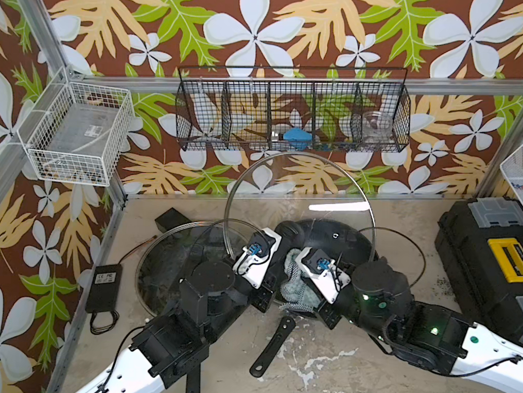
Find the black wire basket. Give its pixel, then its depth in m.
(272, 109), 0.990 m
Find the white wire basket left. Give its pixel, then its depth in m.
(79, 133), 0.874 m
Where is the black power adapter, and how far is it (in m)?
(103, 296), 0.998 m
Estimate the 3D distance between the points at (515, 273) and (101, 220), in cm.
113.1
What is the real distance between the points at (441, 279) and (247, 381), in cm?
58.7
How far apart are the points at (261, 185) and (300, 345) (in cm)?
55.8
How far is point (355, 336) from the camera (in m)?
0.94
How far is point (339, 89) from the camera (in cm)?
94.2
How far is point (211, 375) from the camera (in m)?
0.88
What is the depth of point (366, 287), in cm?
50.3
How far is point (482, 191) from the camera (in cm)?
123.4
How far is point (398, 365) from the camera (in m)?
0.89
